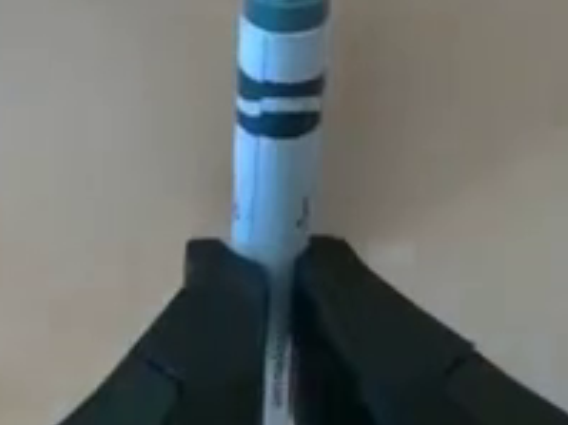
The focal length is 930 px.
What depth does the camera see the blue-grey crayon at x=272, y=75 at?
Options: 8.9 cm | 13.6 cm
Answer:
8.9 cm
What depth does the camera see pixel x=29, y=415 at?
Options: 7.7 cm | 13.8 cm
Answer:
13.8 cm
What depth does the camera see pixel x=526, y=272 at?
Options: 4.1 cm | 2.4 cm | 7.1 cm | 12.2 cm
Answer:
12.2 cm
What depth does the camera see pixel x=532, y=338 at?
Options: 21.9 cm | 7.7 cm | 13.0 cm
Answer:
13.0 cm
What depth does the camera see pixel x=115, y=106 at?
Options: 10.4 cm | 19.8 cm
Answer:
10.4 cm
